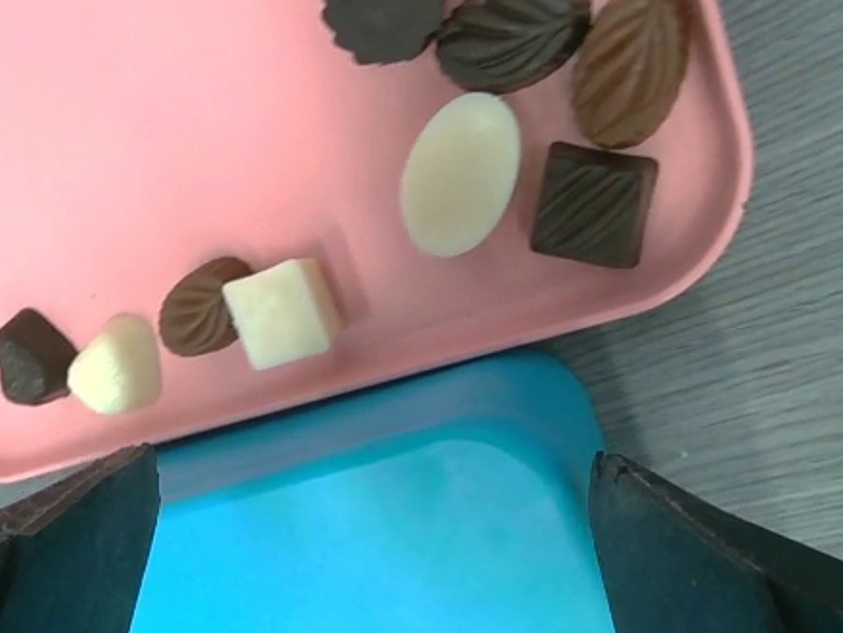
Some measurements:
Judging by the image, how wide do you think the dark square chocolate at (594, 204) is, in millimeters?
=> Around 25 mm across.
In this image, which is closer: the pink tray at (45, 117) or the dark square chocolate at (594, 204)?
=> Going with the dark square chocolate.
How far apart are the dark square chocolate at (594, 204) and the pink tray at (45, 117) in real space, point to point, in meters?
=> Looks like 0.175 m.
